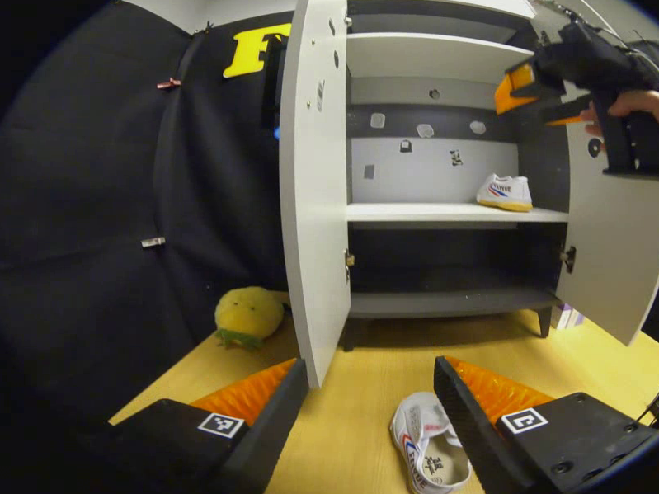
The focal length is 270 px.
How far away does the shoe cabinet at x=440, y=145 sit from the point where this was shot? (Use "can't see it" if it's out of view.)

around 64.4cm

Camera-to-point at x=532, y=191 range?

around 53.1cm

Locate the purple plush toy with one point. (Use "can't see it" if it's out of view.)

can't see it

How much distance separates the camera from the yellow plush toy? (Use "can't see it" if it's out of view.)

around 57.6cm

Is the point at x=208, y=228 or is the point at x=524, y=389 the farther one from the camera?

the point at x=208, y=228

